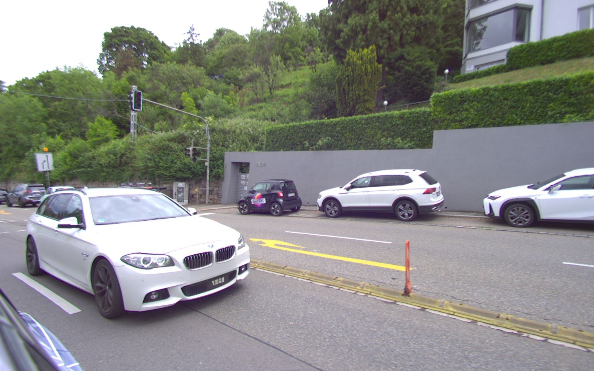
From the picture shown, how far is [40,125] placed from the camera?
122 ft

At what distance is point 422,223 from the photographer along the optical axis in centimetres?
999

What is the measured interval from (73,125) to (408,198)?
1753 inches

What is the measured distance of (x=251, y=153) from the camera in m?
18.4

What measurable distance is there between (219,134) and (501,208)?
16.9 m

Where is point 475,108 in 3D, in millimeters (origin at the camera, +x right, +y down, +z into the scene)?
(7075, -2856, 11947)

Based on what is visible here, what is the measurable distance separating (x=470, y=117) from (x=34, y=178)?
36.0m

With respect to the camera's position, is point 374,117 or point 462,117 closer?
point 462,117

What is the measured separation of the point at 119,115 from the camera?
3642cm

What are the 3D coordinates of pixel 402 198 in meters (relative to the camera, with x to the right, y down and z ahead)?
(3.71, 0.44, 10.36)

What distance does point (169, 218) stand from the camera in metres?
5.28

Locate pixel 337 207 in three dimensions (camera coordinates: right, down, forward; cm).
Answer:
(170, 87, 1180)

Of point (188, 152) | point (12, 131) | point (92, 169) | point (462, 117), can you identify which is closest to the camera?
point (462, 117)

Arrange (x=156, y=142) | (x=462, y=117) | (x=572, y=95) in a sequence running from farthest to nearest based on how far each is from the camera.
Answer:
(x=156, y=142)
(x=462, y=117)
(x=572, y=95)

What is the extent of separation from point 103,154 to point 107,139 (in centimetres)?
157

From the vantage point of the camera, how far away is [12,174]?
35588 mm

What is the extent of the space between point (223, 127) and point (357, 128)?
10194 mm

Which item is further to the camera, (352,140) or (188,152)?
(188,152)

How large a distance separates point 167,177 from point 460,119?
16.7 m

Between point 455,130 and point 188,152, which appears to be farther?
point 188,152

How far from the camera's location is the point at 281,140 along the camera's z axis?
17816mm

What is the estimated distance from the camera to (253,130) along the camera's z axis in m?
22.2

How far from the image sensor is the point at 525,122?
1093cm
